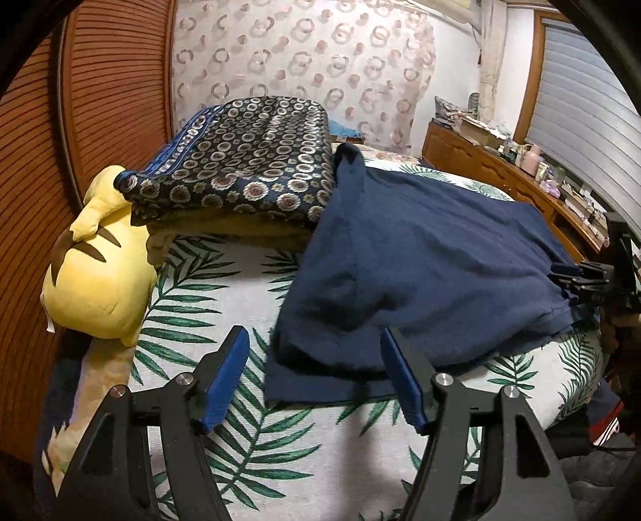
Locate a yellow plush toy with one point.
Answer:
(96, 276)

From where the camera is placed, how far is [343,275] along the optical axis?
0.506 ft

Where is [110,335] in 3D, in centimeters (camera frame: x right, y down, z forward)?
(-35.6, 11.4, 31.1)

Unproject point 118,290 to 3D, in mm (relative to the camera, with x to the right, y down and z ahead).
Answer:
(-328, 34, 318)

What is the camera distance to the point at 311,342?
0.137 m

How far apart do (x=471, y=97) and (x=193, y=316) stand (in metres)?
2.888

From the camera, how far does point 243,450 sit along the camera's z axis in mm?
100

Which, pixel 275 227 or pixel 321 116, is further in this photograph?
pixel 321 116

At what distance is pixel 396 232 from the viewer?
213 mm

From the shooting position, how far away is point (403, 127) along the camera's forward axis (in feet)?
6.382

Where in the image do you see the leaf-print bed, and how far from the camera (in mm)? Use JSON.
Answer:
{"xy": [224, 304], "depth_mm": 166}

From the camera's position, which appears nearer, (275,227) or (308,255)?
(308,255)

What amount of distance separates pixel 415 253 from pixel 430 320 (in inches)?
2.56

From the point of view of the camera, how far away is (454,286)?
0.593 feet

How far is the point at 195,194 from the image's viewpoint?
14.9cm

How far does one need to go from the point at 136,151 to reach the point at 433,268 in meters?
1.047

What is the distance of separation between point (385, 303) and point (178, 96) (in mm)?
2337

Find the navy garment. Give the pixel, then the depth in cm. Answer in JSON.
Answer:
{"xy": [421, 256], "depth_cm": 19.9}

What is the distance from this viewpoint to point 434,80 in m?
1.644

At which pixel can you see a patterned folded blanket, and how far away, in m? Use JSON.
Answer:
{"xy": [244, 160], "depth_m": 0.222}

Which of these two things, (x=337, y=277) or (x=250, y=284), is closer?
(x=337, y=277)
